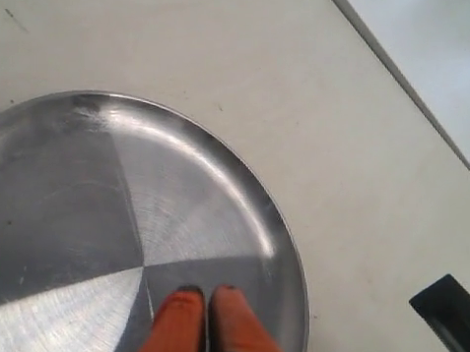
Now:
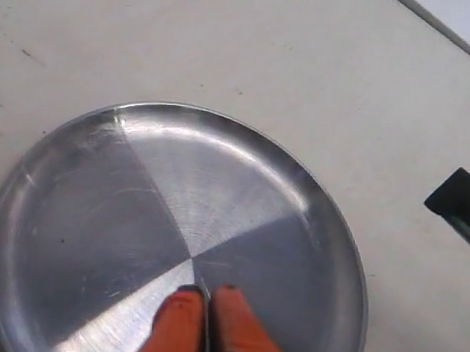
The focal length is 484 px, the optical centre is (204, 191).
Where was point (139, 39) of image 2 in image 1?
[131, 31]
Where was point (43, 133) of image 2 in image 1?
[12, 102]
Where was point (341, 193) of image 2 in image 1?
[299, 230]
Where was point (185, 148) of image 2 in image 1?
[158, 153]
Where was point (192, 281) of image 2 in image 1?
[140, 291]
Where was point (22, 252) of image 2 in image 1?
out of view
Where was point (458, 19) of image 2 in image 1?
[428, 90]
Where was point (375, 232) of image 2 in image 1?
[324, 276]
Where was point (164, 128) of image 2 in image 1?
[141, 127]
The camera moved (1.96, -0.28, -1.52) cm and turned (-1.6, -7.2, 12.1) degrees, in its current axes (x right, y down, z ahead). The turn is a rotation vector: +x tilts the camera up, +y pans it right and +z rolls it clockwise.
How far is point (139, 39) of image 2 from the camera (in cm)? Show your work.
Same point in image 1: (131, 31)
Lens distortion: small
Without the rotation = (131, 31) rotated by (1.6, 7.2, -12.1) degrees = (159, 31)
Disparity in x = 159 - 139 = 20 px
Pixels from centre = 159 - 204 = -45 px
Depth = (focal length · move right - pixels from centre · move ahead) / disparity = (484 · 1.96 - (-45) · (-1.52)) / 20 = (948.64 - 68.4) / 20 = 880.24 / 20 = 44.0 cm
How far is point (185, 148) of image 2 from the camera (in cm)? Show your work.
Same point in image 1: (158, 153)
Lens distortion: small
Without the rotation = (158, 153) rotated by (1.6, 7.2, -12.1) degrees = (210, 144)
Disparity in x = 210 - 185 = 25 px
Pixels from centre = 210 - 204 = 6 px
Depth = (focal length · move right - pixels from centre · move ahead) / disparity = (484 · 1.96 - 6 · (-1.52)) / 25 = (948.64 - (-9.12)) / 25 = 957.76 / 25 = 38.3 cm
